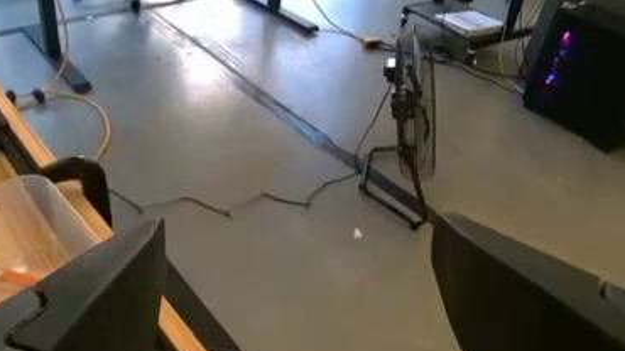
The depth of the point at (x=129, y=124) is 218.6 centimetres.
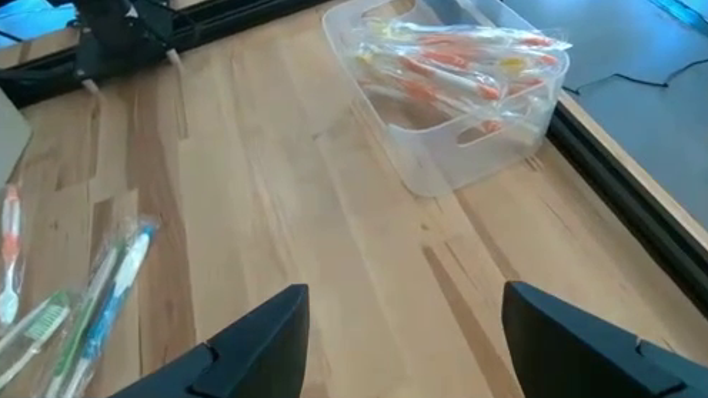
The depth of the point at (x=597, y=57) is 168.9 centimetres.
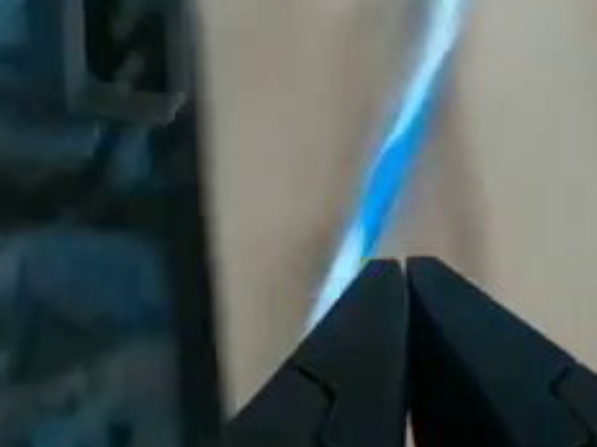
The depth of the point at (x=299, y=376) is 7.3 centimetres.
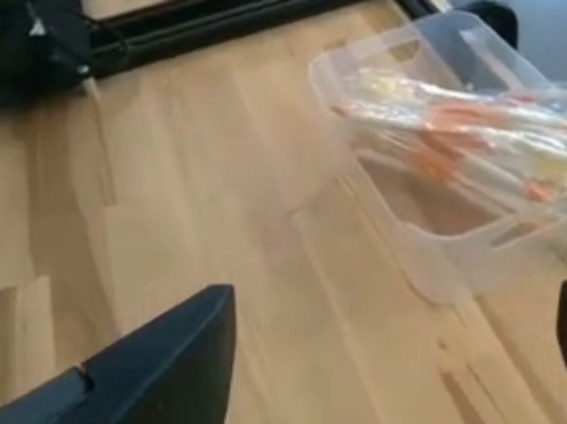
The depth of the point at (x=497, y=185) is 37.0 centimetres.
